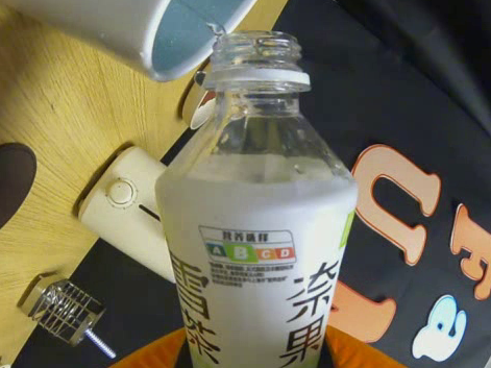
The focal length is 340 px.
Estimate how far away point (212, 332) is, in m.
0.093
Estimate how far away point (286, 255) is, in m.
0.080
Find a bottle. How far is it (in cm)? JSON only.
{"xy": [254, 186], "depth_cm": 7.6}
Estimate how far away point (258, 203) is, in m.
0.075
